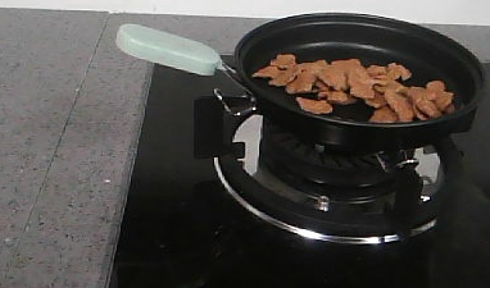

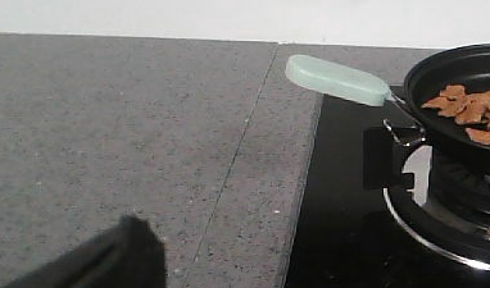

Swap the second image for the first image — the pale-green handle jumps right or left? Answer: left
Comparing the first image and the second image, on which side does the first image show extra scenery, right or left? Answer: right
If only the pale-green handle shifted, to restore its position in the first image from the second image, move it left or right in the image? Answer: left
